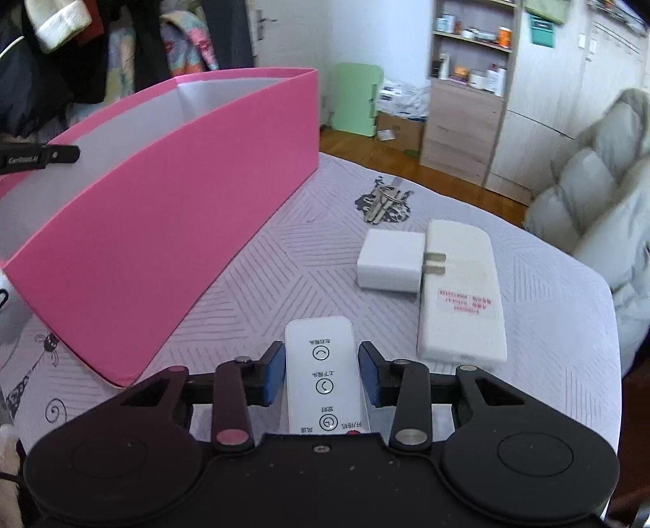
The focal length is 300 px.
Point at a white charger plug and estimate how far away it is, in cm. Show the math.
Pixel: (390, 266)
Endpoints: (358, 257), (422, 263)
Size in pixels = √((422 - 358)² + (263 - 257)²) = 64 px
Physical size ≈ 4.1 cm
Depth = focal length · physical size / size in pixels = 300 · 4.1 / 64 = 19.2 cm
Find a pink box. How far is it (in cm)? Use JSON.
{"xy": [163, 228], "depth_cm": 14.5}
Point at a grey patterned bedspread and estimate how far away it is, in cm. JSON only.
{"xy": [549, 325], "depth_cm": 17.5}
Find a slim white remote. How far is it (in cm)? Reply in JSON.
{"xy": [323, 374], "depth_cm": 12.8}
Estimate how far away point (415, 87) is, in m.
1.641
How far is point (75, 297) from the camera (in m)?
0.103
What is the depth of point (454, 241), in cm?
20.8
